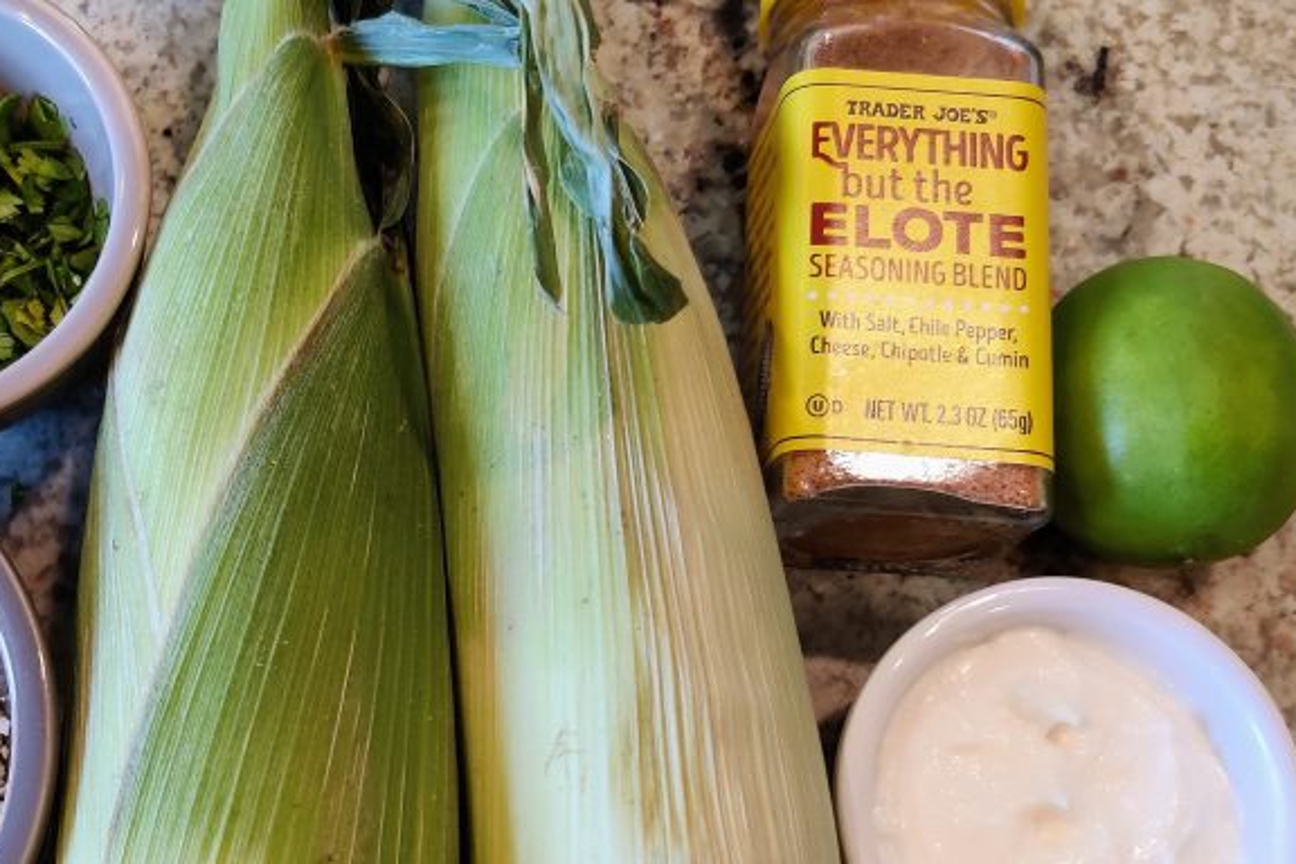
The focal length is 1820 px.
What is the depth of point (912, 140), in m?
0.295
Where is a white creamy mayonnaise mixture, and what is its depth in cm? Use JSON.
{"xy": [1060, 822], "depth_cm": 29.3}
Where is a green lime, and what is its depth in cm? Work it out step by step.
Pixel: (1180, 412)
Endpoints: (1166, 257), (1193, 559)
Size in the image = √((1193 - 1166)² + (559 - 257)²) = 303 px
True size ≈ 5.0 cm
Distance from the camera = focal length · true size / size in the image = 1820 · 5.0 / 303 = 30.0 cm
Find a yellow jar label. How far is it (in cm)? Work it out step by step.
Pixel: (905, 268)
Endpoints: (887, 75), (919, 453)
Size in the image = √((919 - 887)² + (453 - 75)²) = 379 px
True size ≈ 6.2 cm
Distance from the camera = focal length · true size / size in the image = 1820 · 6.2 / 379 = 29.8 cm
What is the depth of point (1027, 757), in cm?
29.8
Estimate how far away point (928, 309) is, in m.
0.294
